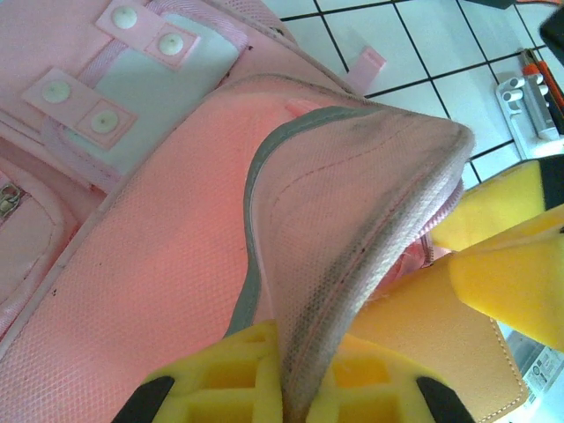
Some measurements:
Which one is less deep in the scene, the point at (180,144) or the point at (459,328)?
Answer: The point at (459,328), by the look of it.
